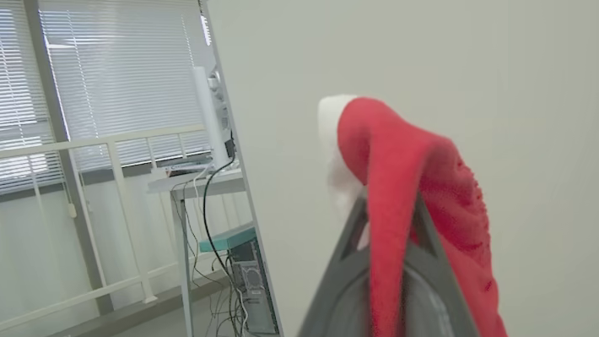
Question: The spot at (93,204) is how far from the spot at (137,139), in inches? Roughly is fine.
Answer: 15

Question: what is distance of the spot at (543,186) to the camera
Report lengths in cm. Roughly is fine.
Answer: 50

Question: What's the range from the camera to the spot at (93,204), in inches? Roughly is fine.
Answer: 94

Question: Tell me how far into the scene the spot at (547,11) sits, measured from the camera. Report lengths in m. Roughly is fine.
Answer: 0.45

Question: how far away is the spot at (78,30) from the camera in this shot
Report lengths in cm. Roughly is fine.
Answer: 235

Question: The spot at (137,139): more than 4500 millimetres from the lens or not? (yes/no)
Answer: no

